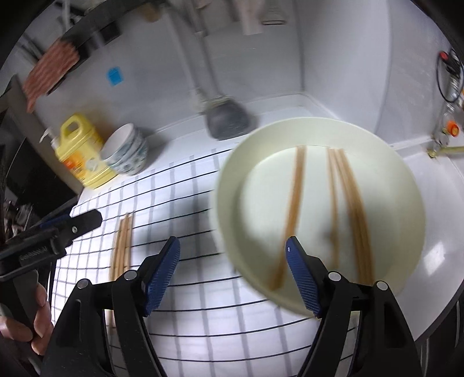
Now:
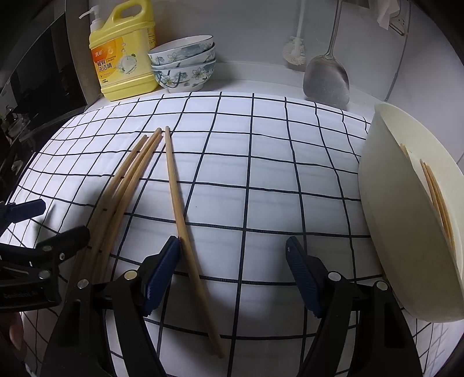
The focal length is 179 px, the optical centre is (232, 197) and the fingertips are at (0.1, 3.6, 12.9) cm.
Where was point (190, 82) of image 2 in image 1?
[135, 167]
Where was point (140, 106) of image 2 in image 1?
[112, 195]
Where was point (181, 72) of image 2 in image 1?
[126, 165]
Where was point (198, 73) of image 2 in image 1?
[136, 160]
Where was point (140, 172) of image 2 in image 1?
[125, 243]
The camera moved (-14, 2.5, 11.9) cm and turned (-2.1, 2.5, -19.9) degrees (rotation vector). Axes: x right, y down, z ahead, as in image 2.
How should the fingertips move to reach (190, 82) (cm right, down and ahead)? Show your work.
In image 1: (135, 167)
Lens distortion: too large to triangulate
Estimated depth ≈ 24.5 cm
Right of the camera ≈ -6.9 cm
Down from the camera ≈ -19.0 cm
Offset = (right, down, depth) - fingertips = (-6.9, -19.0, 24.5) - (0.1, 3.6, 12.9) = (-7.0, -22.6, 11.6) cm
Is that point where the fingertips would close? no
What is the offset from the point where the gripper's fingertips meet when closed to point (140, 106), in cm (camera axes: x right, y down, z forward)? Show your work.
In image 1: (112, 195)
Lens distortion: too large to triangulate
Estimated depth ≈ 23.1 cm
Right of the camera ≈ -14.8 cm
Down from the camera ≈ -14.6 cm
Offset = (right, down, depth) - fingertips = (-14.8, -14.6, 23.1) - (0.1, 3.6, 12.9) = (-14.9, -18.2, 10.2) cm
Is that point where the fingertips would close? no
